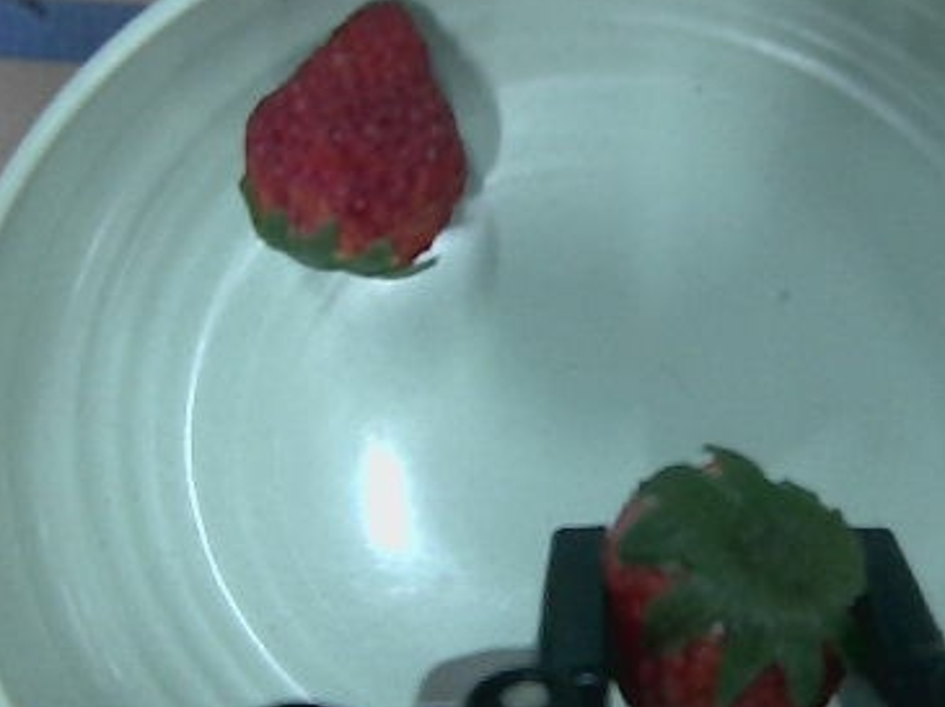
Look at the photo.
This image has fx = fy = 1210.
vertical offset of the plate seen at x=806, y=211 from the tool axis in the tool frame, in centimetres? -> 4.7 centimetres up
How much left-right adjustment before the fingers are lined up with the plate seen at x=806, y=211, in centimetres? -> 1.3 centimetres to the right
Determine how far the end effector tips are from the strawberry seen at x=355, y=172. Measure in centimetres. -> 7.6 centimetres
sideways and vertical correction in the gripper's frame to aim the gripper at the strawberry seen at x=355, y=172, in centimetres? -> 5.0 centimetres to the left, then 5.5 centimetres up
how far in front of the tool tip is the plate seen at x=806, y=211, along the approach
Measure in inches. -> 1.5 inches
